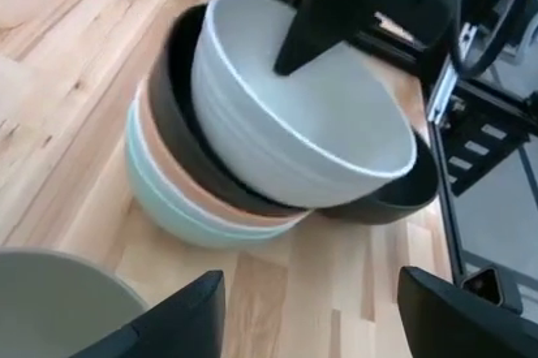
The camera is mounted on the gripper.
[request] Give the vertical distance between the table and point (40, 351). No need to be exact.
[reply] about 2 cm
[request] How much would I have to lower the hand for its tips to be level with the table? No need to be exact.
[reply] about 21 cm
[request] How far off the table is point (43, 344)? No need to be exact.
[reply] about 2 cm
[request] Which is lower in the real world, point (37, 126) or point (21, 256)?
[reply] point (37, 126)
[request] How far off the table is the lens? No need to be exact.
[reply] about 30 cm
